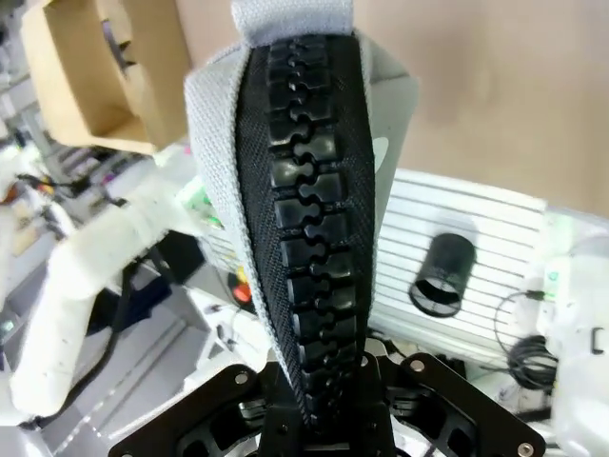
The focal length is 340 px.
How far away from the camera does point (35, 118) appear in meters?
1.44

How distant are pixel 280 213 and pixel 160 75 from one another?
33.6 cm

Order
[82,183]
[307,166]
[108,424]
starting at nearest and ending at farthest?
[307,166] < [82,183] < [108,424]

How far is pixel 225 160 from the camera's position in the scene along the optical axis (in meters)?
0.07

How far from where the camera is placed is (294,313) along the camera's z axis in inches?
2.80

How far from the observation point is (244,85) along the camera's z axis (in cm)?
7.0

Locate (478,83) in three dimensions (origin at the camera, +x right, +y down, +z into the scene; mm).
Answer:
(126, -112, 214)

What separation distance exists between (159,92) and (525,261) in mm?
521

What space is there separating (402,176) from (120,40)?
1.322ft

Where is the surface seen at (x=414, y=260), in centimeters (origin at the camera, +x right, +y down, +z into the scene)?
(18.7, 4.1, 57.2)

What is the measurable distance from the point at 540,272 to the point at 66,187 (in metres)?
2.15

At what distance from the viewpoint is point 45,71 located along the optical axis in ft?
1.29

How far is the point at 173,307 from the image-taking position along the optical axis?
3374 mm

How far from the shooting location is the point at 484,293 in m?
0.52

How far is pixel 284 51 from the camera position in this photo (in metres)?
0.07

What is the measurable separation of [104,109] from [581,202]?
59.5 cm

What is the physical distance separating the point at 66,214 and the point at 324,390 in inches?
85.31

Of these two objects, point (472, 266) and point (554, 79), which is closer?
point (554, 79)

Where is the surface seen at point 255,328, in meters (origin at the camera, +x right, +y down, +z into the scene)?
(-0.121, 0.227, 0.826)

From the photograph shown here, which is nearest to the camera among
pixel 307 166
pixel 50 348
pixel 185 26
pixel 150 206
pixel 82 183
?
pixel 307 166

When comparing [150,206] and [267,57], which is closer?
[267,57]

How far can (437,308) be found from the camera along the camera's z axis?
47.4 cm

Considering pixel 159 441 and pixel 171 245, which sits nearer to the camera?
pixel 159 441
